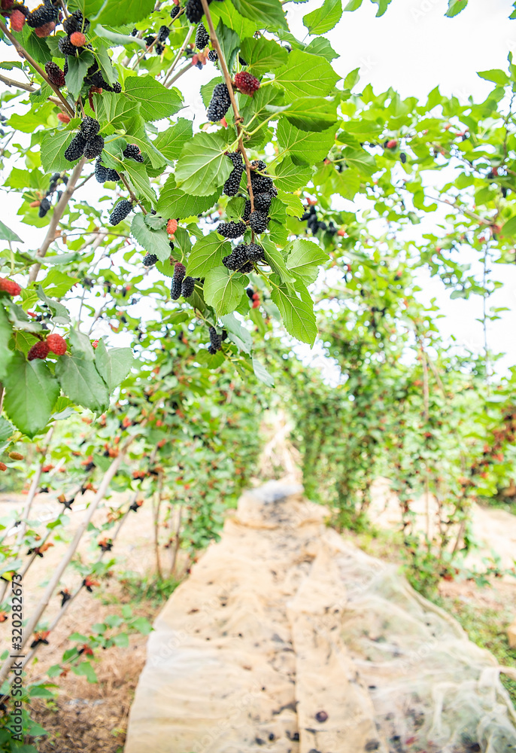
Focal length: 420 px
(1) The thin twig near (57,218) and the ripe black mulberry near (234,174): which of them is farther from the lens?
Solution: The farther one is the thin twig.
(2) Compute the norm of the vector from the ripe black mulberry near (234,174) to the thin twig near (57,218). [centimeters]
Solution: That's roughly 19.5 centimeters.
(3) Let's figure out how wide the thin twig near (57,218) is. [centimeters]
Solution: About 0.6 centimeters across.
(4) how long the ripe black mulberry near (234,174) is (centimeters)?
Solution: It measures roughly 2.4 centimeters.
